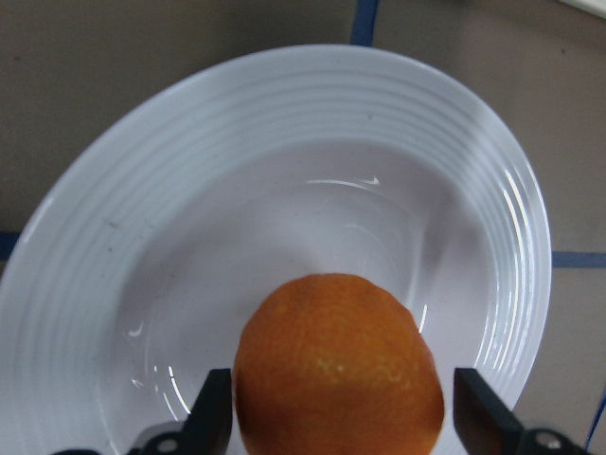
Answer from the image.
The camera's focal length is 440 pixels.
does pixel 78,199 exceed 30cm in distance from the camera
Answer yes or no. No.
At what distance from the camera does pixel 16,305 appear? 12.2cm.
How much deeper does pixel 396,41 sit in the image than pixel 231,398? 3.0cm.
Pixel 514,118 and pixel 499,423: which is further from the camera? Pixel 514,118.
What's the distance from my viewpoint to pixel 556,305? 26.4cm.
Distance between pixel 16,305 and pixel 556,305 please 27.2cm.
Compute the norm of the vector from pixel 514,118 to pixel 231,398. 18.1cm.
